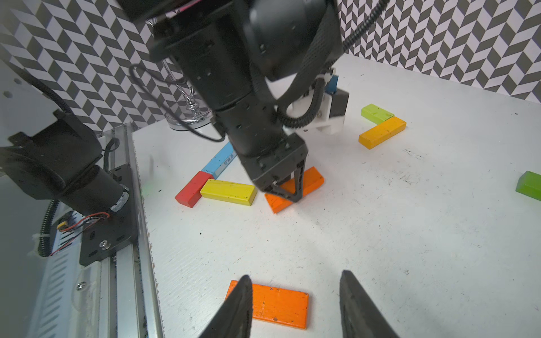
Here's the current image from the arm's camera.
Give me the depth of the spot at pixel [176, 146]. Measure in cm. Looks like 41.6 cm.
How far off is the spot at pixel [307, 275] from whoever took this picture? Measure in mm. The depth is 215 mm.
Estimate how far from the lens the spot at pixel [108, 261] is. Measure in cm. I'd estimate 25.4 cm.
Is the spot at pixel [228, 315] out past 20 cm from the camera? nope
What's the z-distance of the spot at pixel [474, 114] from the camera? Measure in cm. 36.9 cm.
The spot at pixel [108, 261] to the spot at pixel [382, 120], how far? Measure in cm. Best guess: 49.2 cm.
